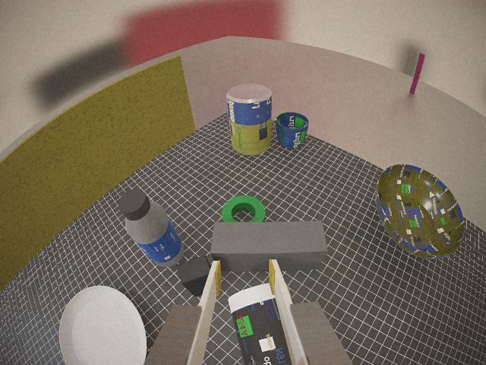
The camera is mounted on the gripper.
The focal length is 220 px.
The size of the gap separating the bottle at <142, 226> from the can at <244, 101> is 18.4 cm.
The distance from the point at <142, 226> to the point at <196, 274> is 7.0 cm.
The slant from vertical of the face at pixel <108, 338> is 90°.
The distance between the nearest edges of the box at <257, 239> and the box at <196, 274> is 0.5 cm.
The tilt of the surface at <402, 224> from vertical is 90°.
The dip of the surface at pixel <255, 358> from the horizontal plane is 39°.
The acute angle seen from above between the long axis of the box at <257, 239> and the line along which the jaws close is 3°.
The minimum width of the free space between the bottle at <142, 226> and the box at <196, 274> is 3.2 cm.
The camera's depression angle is 47°.
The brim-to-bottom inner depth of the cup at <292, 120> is 4.1 cm.
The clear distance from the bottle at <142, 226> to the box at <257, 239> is 4.8 cm.
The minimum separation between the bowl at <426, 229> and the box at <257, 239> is 8.7 cm.
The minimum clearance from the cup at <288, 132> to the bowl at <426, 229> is 15.2 cm.
